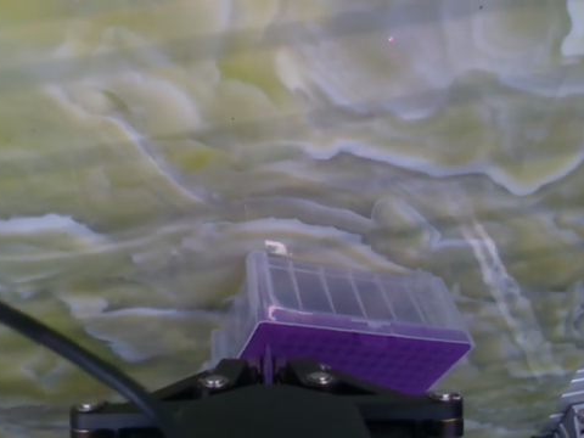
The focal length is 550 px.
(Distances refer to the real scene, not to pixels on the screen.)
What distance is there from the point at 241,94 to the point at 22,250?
130 mm

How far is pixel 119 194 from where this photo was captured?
241mm

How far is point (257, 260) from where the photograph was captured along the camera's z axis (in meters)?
0.273

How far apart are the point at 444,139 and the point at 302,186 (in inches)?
2.65

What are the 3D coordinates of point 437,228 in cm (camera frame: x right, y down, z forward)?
(7.6, 0.5, 29.2)

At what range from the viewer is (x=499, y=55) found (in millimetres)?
222

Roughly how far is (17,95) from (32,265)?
0.096 m

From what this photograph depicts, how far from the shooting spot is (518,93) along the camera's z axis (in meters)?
0.237

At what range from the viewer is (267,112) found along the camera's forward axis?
224 millimetres

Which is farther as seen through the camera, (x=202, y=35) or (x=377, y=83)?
(x=377, y=83)

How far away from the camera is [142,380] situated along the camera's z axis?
35.1 cm

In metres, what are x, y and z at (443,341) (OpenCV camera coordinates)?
(0.071, 0.057, 0.261)

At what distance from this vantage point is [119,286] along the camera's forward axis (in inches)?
11.21

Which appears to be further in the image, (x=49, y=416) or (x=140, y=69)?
(x=49, y=416)

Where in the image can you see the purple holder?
(353, 327)

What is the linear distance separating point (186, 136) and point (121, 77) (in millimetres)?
36

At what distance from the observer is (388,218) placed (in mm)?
280

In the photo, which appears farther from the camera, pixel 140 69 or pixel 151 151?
pixel 151 151
